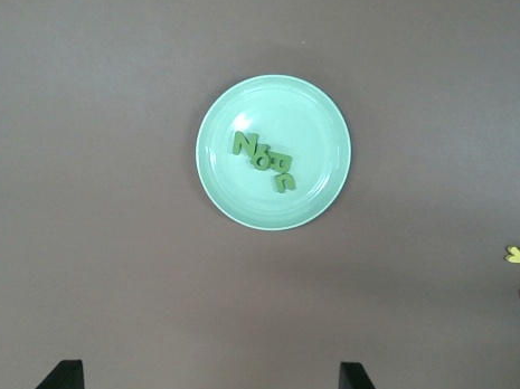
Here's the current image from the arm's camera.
Edge to edge, the green plate spans 19.9 cm.
From the viewpoint of this photo, the green plate is 58.7 cm away.
